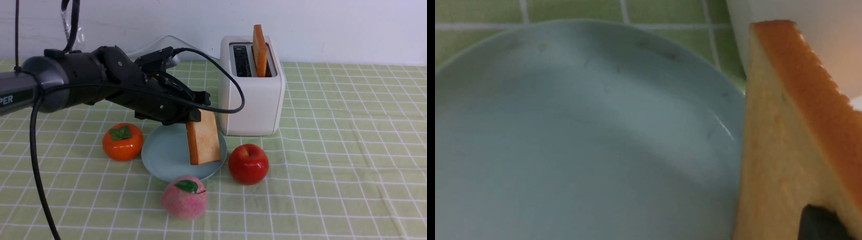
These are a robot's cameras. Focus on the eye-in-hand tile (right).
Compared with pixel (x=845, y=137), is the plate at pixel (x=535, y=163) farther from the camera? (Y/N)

Y

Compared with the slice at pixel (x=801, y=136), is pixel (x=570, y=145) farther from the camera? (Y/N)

Y

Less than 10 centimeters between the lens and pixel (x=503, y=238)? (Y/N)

N

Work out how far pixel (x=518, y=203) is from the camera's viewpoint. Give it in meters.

0.190

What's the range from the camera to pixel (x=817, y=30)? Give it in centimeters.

18.3

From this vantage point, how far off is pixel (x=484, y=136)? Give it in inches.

7.5

